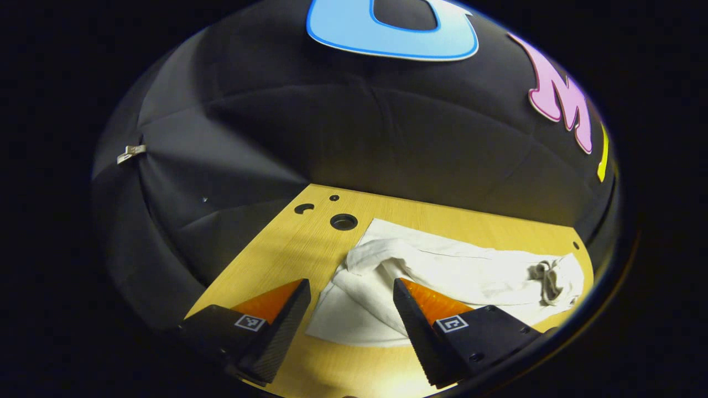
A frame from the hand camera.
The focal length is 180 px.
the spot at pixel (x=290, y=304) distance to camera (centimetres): 9.7
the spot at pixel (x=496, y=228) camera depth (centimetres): 34.3
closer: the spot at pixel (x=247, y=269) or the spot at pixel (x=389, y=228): spot at pixel (x=247, y=269)
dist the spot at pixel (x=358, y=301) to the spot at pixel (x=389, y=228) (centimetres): 17.1
